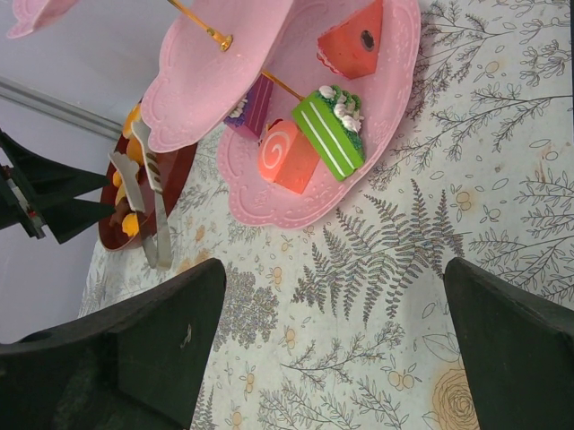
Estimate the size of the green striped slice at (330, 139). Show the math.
Physical span ≈ 7.0 cm
Edges: (303, 101), (353, 171)
Span in the image = √((353 − 303)² + (171 − 101)²) = 86 px
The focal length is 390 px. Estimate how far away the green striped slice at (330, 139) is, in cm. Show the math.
Distance = focal length × physical span ÷ span in the image = 390 × 7.0 ÷ 86 = 31.7 cm
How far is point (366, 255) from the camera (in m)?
0.29
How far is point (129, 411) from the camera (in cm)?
8.2
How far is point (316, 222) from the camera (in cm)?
33.9
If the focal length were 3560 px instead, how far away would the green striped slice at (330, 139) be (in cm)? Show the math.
Distance = focal length × physical span ÷ span in the image = 3560 × 7.0 ÷ 86 = 289.8 cm
